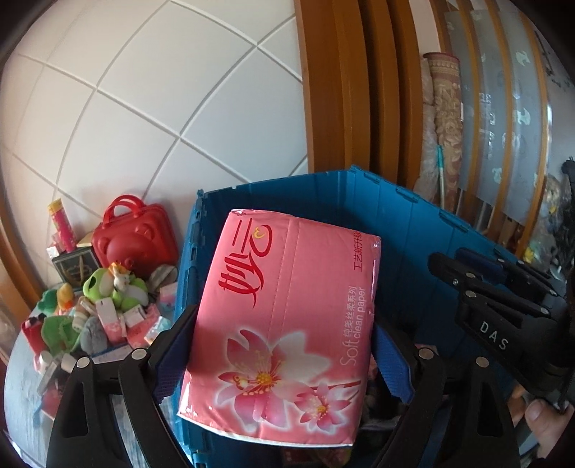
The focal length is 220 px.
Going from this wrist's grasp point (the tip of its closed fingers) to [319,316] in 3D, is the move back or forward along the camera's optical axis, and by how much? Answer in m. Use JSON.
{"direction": "back", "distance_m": 0.038}

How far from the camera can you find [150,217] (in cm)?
59.6

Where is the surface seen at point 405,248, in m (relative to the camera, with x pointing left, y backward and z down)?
(-0.242, -0.390, 0.005)

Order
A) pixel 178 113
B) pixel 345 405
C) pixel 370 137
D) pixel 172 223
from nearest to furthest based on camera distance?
pixel 345 405
pixel 178 113
pixel 370 137
pixel 172 223

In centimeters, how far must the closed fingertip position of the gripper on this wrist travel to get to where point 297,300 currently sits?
3.7

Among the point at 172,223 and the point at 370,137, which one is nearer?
the point at 370,137

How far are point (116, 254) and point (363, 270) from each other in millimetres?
743

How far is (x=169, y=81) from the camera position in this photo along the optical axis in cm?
51.0

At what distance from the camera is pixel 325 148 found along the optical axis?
67.7 centimetres

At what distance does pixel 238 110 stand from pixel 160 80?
307 millimetres

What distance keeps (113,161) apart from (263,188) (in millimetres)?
589

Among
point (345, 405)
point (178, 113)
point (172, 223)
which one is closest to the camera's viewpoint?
point (345, 405)

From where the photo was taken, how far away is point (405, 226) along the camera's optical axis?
38.3 centimetres

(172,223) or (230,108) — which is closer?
(230,108)

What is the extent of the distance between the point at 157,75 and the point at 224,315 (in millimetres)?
813

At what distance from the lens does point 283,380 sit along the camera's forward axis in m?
0.081

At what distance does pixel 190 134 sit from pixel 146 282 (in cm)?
50.3

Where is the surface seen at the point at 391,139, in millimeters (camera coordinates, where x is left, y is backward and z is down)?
(-393, -671, -388)

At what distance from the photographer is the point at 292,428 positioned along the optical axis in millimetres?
71

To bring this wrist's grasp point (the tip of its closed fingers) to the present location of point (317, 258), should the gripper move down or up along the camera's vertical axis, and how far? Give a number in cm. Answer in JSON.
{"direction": "up", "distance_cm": 2.9}

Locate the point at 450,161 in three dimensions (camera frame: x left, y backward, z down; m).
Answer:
(-0.784, -0.762, -0.394)

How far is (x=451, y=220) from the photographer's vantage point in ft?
0.905

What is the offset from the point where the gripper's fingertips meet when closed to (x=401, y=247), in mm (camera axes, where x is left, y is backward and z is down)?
(-240, -271, -31)

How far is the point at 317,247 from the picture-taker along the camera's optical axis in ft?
0.345

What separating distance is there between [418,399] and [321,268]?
0.230 feet

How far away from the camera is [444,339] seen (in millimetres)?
296

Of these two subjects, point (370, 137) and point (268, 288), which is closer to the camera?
point (268, 288)
